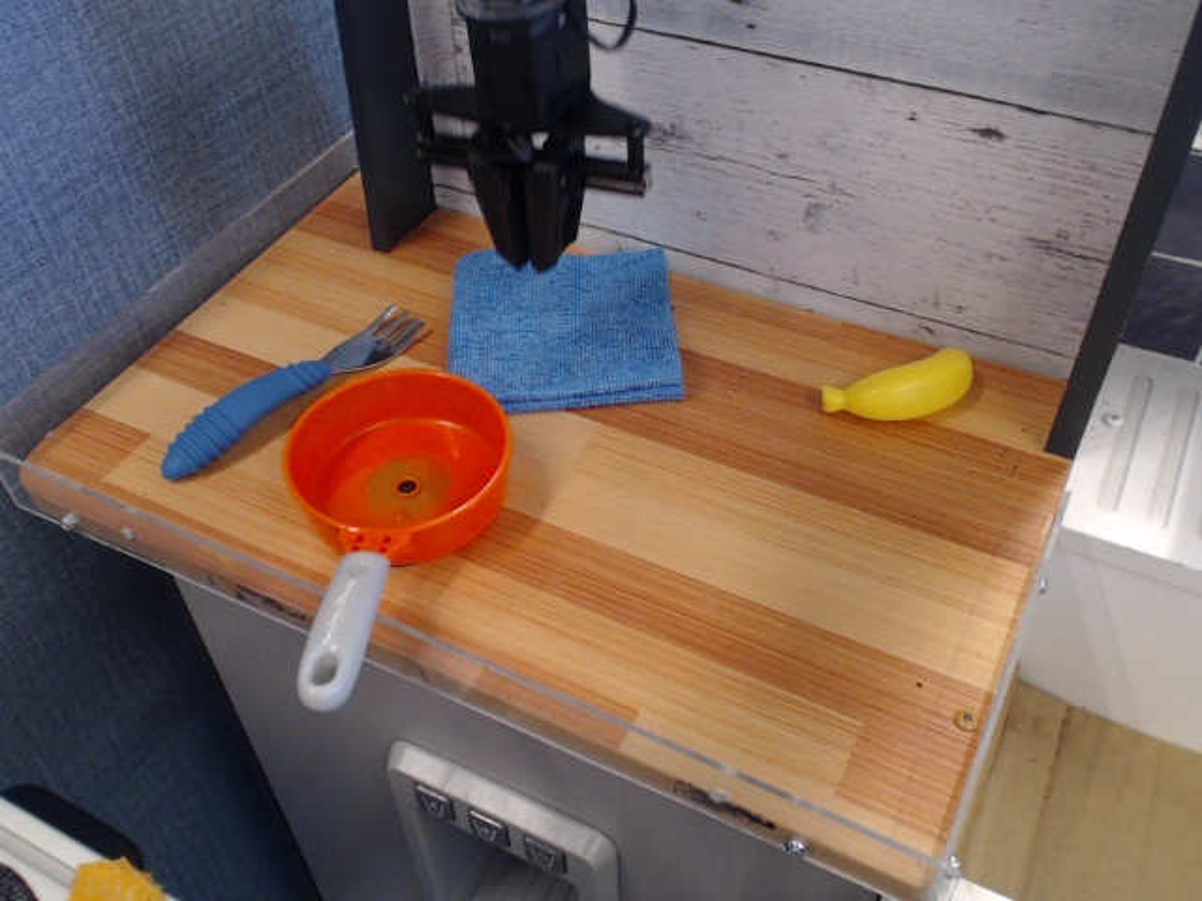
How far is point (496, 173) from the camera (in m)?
0.46
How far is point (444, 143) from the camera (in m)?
0.47
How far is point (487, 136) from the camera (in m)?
0.46
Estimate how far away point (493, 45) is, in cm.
41.9
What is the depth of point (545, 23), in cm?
41.6
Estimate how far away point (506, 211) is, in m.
0.47
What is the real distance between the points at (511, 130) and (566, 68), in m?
0.03
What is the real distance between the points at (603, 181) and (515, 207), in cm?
4.7
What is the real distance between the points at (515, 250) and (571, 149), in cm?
5.8
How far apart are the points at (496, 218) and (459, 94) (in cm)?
5.1
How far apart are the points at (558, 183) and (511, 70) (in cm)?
4.6
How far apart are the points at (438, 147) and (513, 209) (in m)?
0.04
